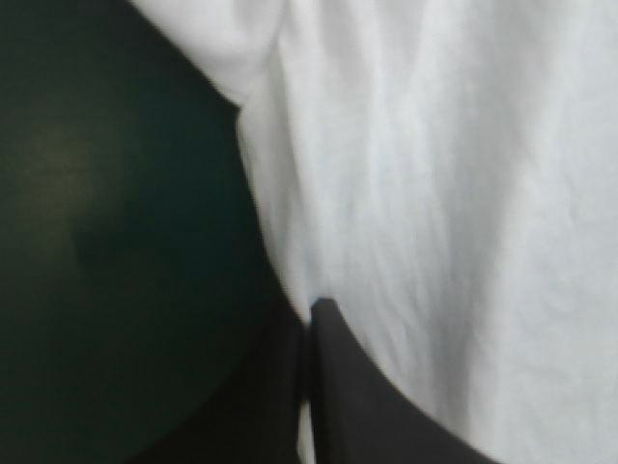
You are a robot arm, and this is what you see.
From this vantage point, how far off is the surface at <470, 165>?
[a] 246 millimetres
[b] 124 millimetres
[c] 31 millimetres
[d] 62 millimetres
b
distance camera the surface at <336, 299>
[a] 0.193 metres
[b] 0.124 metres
b
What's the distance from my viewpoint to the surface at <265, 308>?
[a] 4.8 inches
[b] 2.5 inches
a
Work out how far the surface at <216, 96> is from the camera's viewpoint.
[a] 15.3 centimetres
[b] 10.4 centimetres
b
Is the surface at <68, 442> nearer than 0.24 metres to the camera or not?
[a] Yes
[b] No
a
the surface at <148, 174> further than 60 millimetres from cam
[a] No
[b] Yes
b
